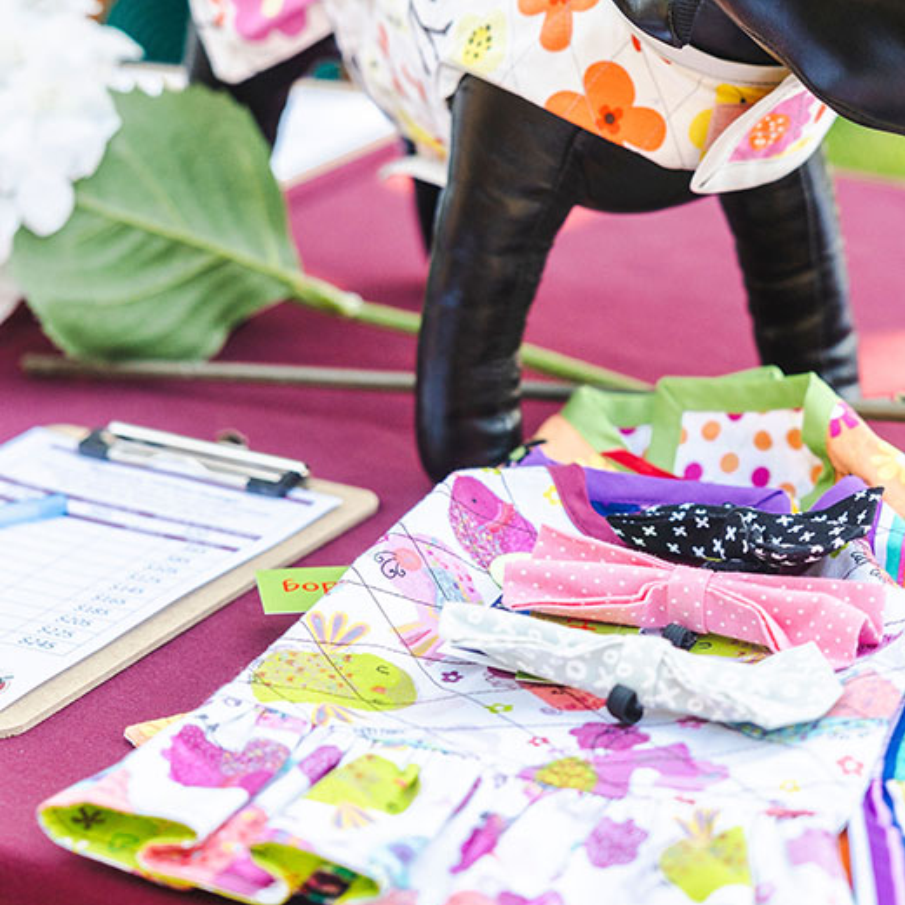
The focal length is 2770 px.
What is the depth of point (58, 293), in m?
1.592
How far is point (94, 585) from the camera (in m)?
1.377
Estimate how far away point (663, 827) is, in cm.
113.3
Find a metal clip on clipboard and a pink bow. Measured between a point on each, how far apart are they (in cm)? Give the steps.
Metal clip on clipboard: at (197, 458), depth ≈ 150.6 cm
Pink bow: at (691, 597), depth ≈ 125.6 cm
Offset across the image ≈ 26.6 cm
Depth offset = 150.6 − 125.6 = 25.0 cm
Total distance = √(offset across the image² + depth offset²) = √(26.6² + 25.0²) = 36.5 cm
